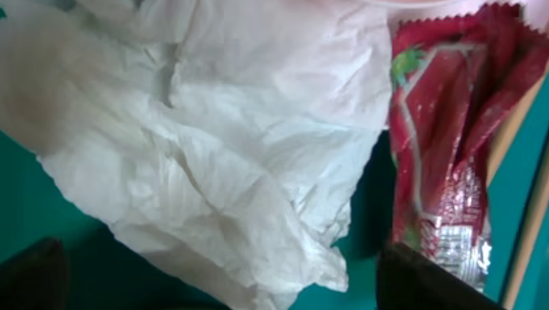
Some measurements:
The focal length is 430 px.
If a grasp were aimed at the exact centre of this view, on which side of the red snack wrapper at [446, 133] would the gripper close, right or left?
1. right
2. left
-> 2. left
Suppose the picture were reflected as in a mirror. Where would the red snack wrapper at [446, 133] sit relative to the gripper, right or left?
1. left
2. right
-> 1. left
